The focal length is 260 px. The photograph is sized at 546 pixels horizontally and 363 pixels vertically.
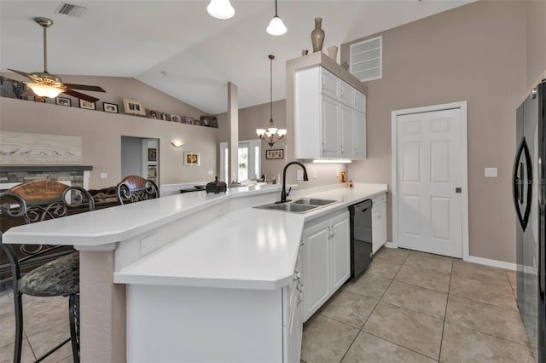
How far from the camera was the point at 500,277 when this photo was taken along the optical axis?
9.44 ft

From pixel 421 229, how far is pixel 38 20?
5979 millimetres

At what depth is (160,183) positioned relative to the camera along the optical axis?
25.3ft

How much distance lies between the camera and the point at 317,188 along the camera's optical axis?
352cm

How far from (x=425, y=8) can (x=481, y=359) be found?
3964mm

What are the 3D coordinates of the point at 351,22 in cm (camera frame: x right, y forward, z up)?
(117, 383, 238)

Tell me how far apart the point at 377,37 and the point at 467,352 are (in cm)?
406

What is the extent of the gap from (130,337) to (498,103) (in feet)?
14.0

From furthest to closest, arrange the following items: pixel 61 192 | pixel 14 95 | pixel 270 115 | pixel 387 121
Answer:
1. pixel 270 115
2. pixel 14 95
3. pixel 387 121
4. pixel 61 192

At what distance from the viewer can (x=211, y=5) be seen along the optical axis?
2.04m

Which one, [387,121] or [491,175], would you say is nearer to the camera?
[491,175]

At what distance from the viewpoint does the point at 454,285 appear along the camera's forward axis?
8.82 ft

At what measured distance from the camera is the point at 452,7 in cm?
338

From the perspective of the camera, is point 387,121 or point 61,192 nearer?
point 61,192

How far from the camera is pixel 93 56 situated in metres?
4.94

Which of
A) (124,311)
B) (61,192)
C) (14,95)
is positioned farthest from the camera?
(14,95)

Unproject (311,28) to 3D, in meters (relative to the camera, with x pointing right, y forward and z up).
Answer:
(0.62, 4.08, 2.45)

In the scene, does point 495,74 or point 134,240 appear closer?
point 134,240

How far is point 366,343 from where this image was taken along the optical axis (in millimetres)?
1832

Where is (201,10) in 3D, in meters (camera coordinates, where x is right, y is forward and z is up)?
(-1.04, 3.73, 2.50)

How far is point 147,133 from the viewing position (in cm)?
728

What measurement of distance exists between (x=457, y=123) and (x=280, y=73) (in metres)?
3.74

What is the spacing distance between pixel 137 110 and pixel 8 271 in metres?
5.44
